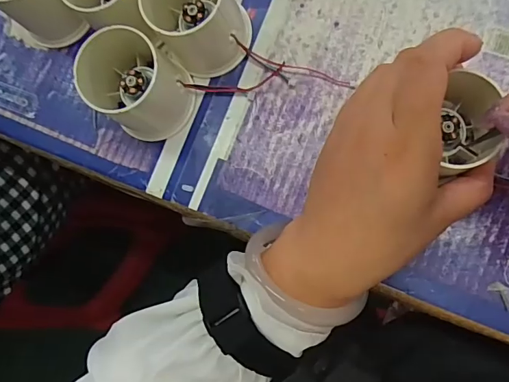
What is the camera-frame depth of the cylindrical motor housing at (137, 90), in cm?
27.3
